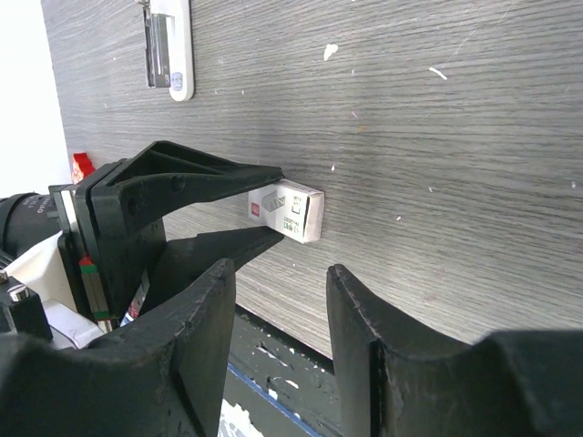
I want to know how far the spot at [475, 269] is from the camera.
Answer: Estimated at 176 mm.
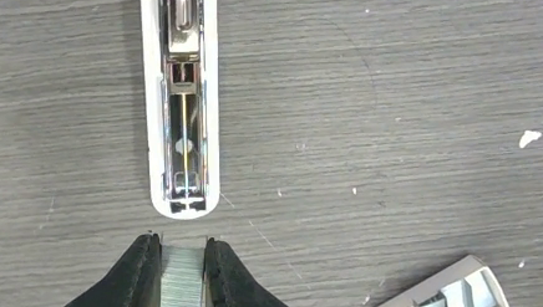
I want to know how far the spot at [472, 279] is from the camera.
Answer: Estimated at 260 mm.
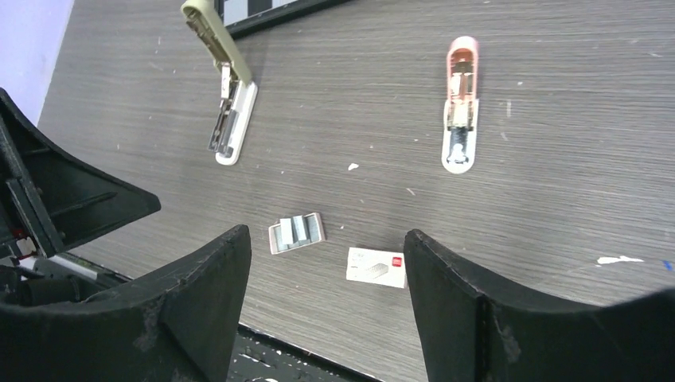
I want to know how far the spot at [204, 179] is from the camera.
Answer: Estimated at 425 mm.
